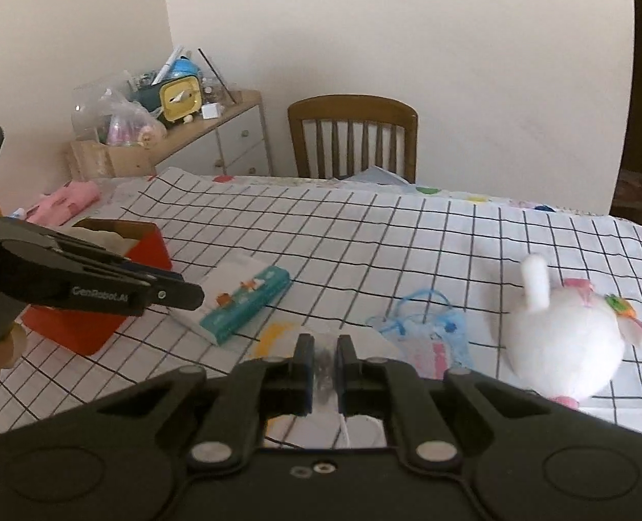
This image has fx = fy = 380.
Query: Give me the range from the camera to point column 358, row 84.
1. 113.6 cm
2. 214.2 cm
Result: 1
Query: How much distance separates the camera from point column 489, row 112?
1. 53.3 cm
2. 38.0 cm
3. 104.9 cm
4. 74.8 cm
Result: 3
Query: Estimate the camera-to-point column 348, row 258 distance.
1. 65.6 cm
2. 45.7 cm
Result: 2
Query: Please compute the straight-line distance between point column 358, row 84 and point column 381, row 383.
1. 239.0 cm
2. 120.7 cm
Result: 2
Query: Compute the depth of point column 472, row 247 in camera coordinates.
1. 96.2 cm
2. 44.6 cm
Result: 2
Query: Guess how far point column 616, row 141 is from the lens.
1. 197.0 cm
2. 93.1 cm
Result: 2
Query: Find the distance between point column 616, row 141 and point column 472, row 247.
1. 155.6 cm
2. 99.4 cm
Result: 2
